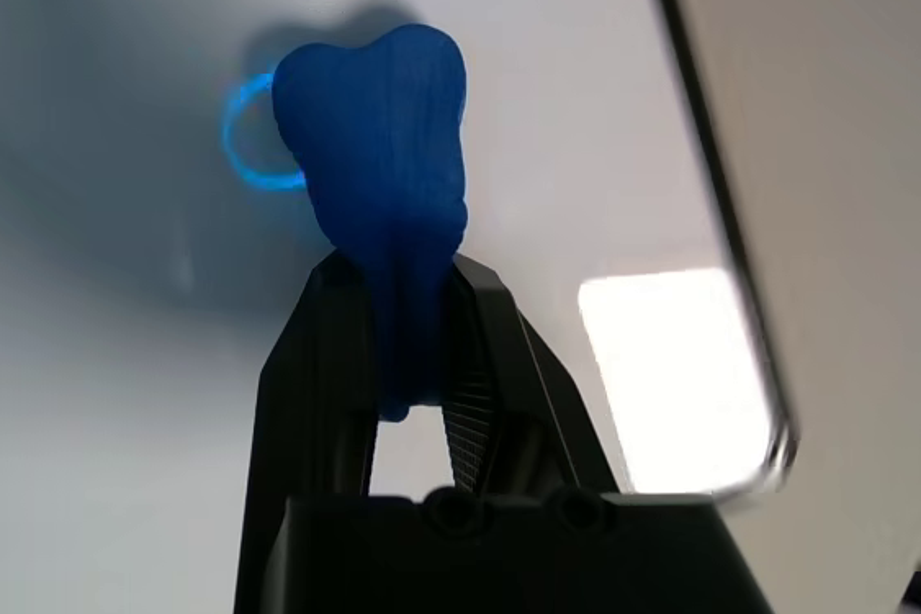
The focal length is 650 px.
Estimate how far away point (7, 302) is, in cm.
16.2
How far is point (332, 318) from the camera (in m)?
0.10
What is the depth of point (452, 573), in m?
0.06
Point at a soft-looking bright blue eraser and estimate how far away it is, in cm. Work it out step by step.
Location: (370, 115)
Opposite edges: (361, 48), (432, 402)
Span in the image = sqrt((432 - 361)**2 + (402 - 48)**2) = 361 px
Real span ~ 7.1 cm
Distance = focal length * real span / span in the image = 650 * 7.1 / 361 = 12.8 cm
